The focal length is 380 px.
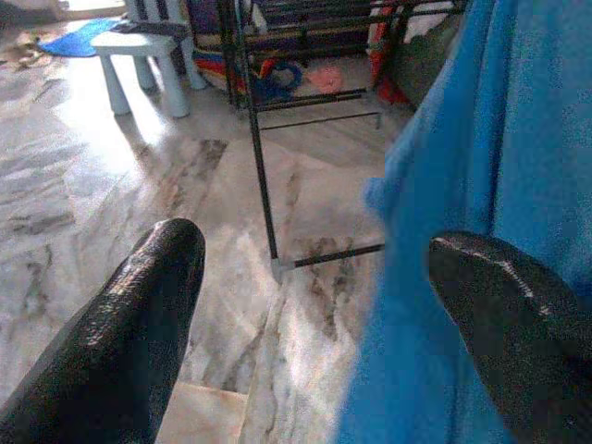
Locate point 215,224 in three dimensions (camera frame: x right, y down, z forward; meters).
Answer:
(-0.225, 0.006, 1.034)

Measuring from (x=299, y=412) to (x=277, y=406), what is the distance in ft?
0.137

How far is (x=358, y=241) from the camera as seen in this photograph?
0.986 metres

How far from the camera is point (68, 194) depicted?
44.49 inches

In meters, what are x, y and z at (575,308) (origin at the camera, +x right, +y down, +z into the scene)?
(0.046, 0.014, 0.062)

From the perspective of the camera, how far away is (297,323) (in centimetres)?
83.2

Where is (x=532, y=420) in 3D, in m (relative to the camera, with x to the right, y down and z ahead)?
(0.040, 0.034, 0.063)

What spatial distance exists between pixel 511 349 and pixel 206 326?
82.2 centimetres

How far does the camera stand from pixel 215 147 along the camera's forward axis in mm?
1280

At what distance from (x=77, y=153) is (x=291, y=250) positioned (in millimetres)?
854

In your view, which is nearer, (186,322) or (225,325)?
(186,322)

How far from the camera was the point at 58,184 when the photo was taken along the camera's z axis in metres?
1.165

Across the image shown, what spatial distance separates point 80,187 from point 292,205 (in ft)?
2.176

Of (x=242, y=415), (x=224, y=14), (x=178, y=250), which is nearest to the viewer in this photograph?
(x=178, y=250)

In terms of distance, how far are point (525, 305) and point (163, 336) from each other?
0.219ft

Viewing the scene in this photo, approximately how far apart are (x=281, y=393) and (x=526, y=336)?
29.11 inches

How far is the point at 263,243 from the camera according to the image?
98.5cm

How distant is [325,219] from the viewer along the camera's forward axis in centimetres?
104.2

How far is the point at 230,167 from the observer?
1204 mm

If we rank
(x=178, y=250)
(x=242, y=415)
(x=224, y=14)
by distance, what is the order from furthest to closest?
1. (x=224, y=14)
2. (x=242, y=415)
3. (x=178, y=250)

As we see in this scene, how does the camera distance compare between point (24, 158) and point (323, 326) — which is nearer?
point (323, 326)

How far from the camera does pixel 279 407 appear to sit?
2.337 feet

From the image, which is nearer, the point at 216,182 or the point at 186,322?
the point at 186,322
